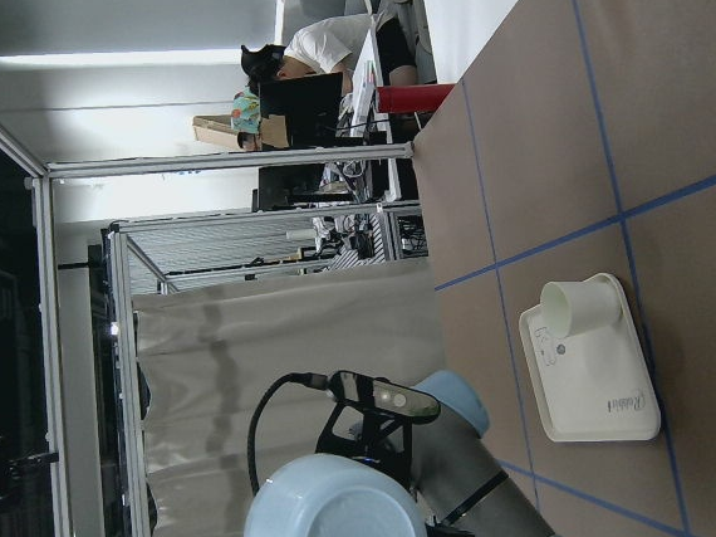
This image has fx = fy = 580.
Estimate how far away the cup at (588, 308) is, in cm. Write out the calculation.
Real size ≈ 10.1 cm
Edge pixels: (542, 310), (621, 307)
Size in the image = √((621 − 542)² + (310 − 307)²) = 79 px
Distance = focal length × real size ÷ size in the image = 580 × 10.1 ÷ 79 = 74.2 cm
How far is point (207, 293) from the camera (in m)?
1.999
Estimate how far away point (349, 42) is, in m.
2.741
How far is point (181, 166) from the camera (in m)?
1.451
